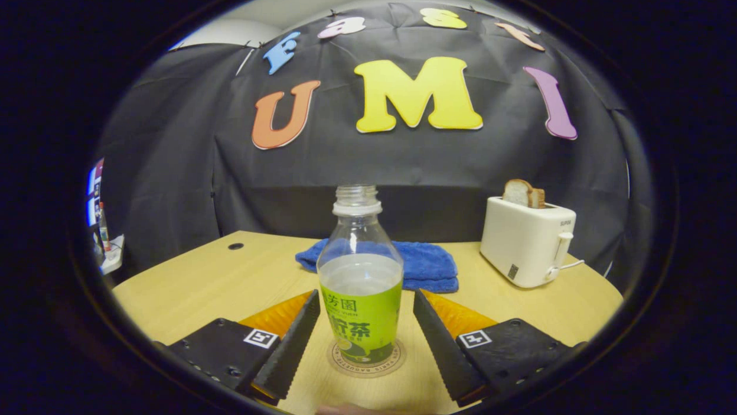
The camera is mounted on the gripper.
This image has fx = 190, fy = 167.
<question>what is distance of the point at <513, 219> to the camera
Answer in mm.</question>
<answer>287mm.</answer>
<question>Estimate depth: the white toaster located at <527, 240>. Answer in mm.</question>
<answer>Depth: 238mm.</answer>
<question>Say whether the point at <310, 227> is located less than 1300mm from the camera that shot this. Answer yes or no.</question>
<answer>yes</answer>
